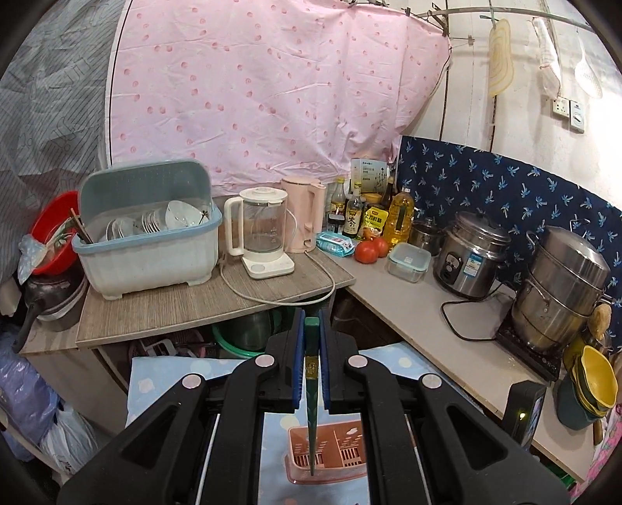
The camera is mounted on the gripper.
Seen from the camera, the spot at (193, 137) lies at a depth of 62.9 centimeters.
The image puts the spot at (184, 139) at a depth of 61.5 centimeters.
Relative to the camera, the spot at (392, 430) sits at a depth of 4.3 centimeters.
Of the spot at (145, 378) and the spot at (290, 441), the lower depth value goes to the spot at (290, 441).
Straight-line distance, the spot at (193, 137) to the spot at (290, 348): 76.6 centimeters.
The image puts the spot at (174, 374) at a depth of 40.6 centimeters.
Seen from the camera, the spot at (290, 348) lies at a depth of 8.6 centimeters.
